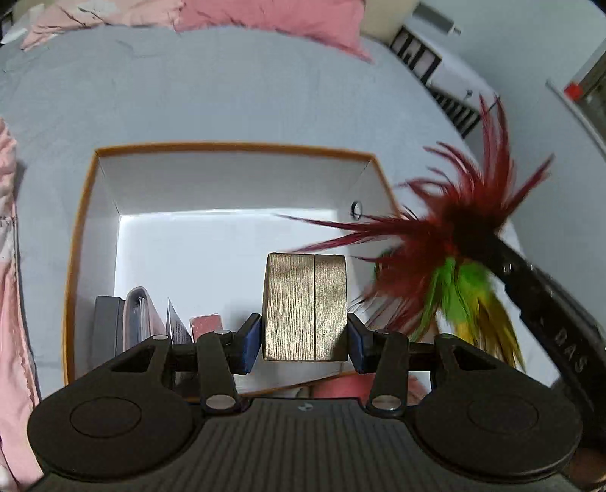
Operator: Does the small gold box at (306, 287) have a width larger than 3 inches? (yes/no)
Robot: no
